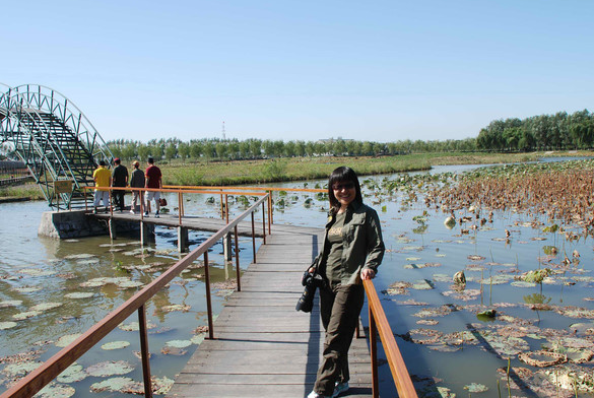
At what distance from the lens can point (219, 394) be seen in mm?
3423

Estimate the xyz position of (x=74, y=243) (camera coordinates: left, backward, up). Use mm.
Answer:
(6486, -14159, -1298)

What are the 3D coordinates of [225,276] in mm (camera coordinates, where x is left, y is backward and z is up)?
(1421, -9626, -1561)

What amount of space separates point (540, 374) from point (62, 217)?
14.2 m

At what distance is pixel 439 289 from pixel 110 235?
38.0 ft

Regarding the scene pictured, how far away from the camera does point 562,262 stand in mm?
8816

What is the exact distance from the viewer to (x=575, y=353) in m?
4.91

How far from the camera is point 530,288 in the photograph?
734 cm

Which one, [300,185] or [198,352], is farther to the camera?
[300,185]

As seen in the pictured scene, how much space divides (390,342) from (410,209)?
15878mm

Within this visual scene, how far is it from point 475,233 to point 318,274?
999 centimetres

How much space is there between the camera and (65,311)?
7498 millimetres

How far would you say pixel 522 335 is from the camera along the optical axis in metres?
5.50

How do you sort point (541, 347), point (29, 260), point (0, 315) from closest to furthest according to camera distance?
point (541, 347)
point (0, 315)
point (29, 260)

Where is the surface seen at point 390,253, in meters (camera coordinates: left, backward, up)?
(-2.05, -10.46, -1.19)

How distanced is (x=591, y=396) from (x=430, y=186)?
22.1 meters

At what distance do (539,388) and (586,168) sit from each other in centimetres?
3232

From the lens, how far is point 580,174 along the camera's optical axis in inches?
916

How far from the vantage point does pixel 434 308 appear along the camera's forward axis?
6732 mm

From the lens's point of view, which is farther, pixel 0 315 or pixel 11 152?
pixel 11 152

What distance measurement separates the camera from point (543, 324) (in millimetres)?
5820

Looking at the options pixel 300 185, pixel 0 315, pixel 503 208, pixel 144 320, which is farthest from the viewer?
pixel 300 185

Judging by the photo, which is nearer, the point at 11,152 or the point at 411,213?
the point at 411,213
